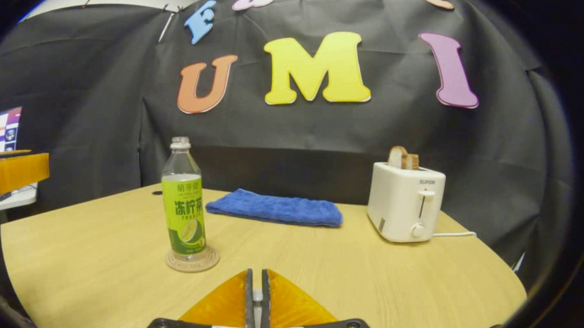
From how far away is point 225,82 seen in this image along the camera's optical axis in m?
0.74

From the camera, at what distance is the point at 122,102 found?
73.3 cm

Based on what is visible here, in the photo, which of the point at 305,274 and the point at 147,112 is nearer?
the point at 305,274

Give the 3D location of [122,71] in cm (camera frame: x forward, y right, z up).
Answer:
(68.8, -83.8, 58.5)

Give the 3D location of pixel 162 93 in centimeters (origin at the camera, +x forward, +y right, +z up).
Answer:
(81.3, -61.1, 41.2)

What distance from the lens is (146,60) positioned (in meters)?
0.83

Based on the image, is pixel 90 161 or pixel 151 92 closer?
pixel 90 161

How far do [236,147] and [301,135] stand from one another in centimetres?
23.9

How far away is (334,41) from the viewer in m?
0.59

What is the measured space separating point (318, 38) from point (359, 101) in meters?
0.31

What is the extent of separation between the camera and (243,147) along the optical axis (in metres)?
0.71

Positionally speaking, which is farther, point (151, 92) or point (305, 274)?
point (151, 92)

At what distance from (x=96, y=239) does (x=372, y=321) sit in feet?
1.61

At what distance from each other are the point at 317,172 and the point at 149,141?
2.682 feet

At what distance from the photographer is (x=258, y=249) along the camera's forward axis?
335 millimetres

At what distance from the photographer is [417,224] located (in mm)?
343

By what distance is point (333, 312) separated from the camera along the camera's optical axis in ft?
0.58

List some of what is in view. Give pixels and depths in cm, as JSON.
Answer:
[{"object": "round wooden coaster", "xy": [193, 260], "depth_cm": 25.4}]
